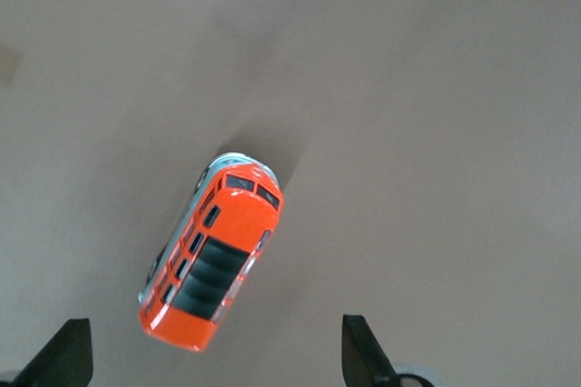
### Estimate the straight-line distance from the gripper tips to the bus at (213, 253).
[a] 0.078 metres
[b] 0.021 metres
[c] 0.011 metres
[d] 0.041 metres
a

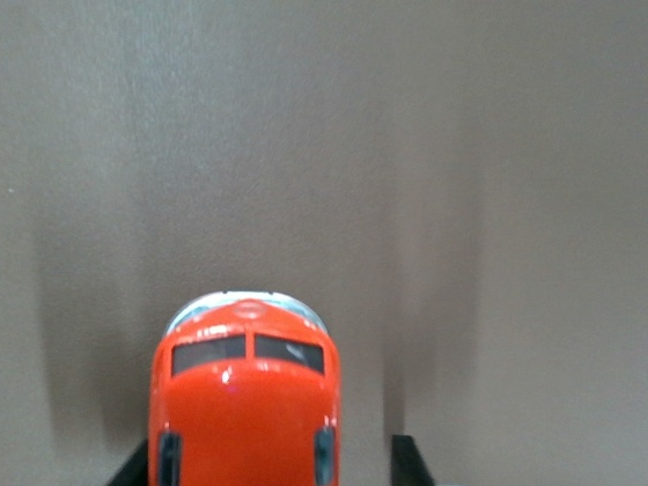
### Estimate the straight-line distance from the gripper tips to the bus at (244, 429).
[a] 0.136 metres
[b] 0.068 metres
b

